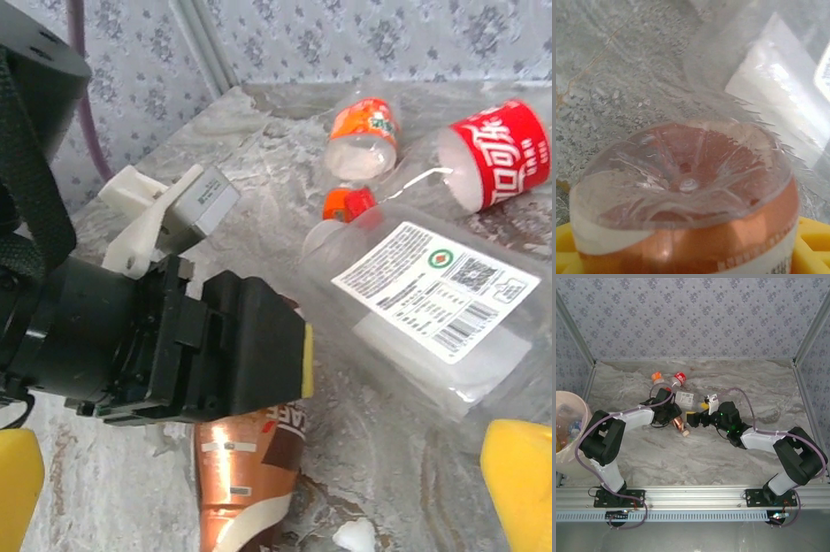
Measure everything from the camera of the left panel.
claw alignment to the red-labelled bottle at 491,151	right: 5.8 inches; up: 0.9 inches
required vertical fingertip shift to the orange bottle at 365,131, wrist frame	up: 0.9 inches
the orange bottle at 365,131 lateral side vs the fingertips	right
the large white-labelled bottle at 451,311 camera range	8.3 inches
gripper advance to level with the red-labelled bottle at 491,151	8.5 inches
